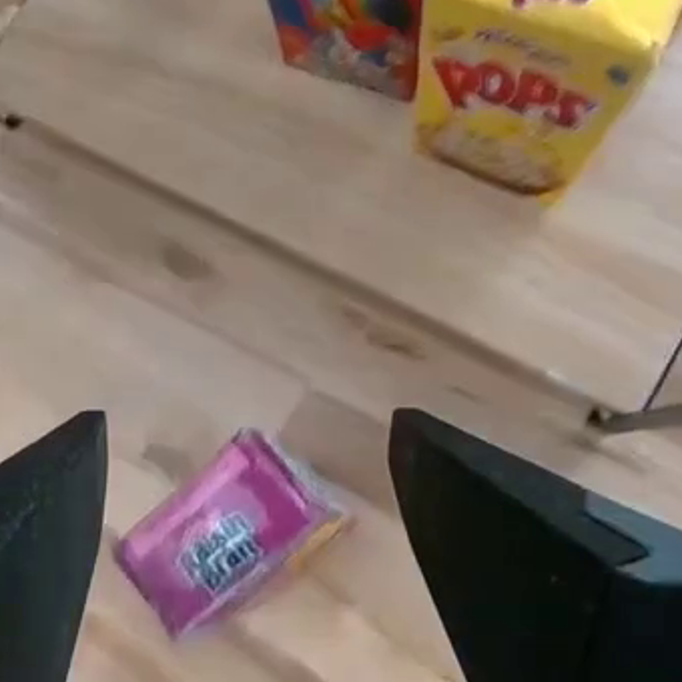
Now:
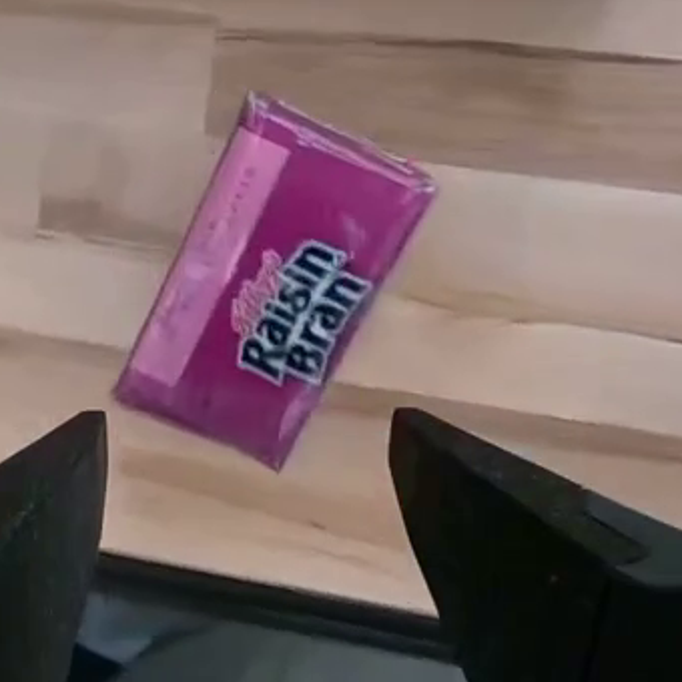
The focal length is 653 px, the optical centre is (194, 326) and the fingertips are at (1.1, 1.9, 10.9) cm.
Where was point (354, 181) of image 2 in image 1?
[276, 493]
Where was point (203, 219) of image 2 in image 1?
[196, 479]
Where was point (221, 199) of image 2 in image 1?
[208, 472]
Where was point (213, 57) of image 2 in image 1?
[298, 399]
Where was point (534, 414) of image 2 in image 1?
out of view
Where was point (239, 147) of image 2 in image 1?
[226, 451]
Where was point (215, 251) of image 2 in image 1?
[193, 497]
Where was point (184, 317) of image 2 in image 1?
[161, 523]
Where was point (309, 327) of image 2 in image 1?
[219, 559]
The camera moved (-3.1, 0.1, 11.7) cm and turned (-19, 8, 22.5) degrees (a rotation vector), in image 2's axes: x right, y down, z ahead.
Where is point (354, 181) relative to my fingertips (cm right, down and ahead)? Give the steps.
Same point in image 1: (276, 493)
Lens distortion: small
With the camera's turn undone = (276, 493) rotated by (19, -8, -22.5) degrees = (199, 252)
Parallax in x = 199 - 354 = -155 px
Pixels from centre = 199 - 194 = 5 px
Depth = (focal length * move right - pixels from centre * move ahead) / parallax = (653 * (-3.1) - 5 * 11.7) / (-155) = (-2024.3 - 58.5) / (-155) = -2082.8 / (-155) = 13.4 cm
Right of the camera = (x - centre x) * depth / focal length = (354 - 194) * 13.4 / 653 = 3.3 cm
Down from the camera = (y - centre y) * depth / focal length = (181 - 326) * 13.4 / 653 = -3.0 cm
From the fingertips = (right, down, depth) - fingertips = (3.3, -3.0, 13.4) - (1.1, 1.9, 10.9) = (2.2, -4.9, 2.5) cm
Between the fingers? no
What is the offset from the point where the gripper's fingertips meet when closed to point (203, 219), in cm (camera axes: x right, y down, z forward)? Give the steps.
Same point in image 1: (196, 479)
Lens distortion: small
With the camera's turn undone = (196, 479) rotated by (19, -8, -22.5) degrees = (122, 270)
Parallax in x = 122 - 203 = -81 px
Pixels from centre = 122 - 194 = -72 px
Depth = (focal length * move right - pixels from centre * move ahead) / parallax = (653 * (-3.1) - (-72) * 11.7) / (-81) = (-2024.3 - (-842.4)) / (-81) = -1181.9 / (-81) = 14.6 cm
Right of the camera = (x - centre x) * depth / focal length = (203 - 194) * 14.6 / 653 = 0.2 cm
Down from the camera = (y - centre y) * depth / focal length = (219 - 326) * 14.6 / 653 = -2.4 cm
From the fingertips = (right, down, depth) - fingertips = (0.2, -2.4, 14.6) - (1.1, 1.9, 10.9) = (-0.9, -4.3, 3.7) cm
Between the fingers? no
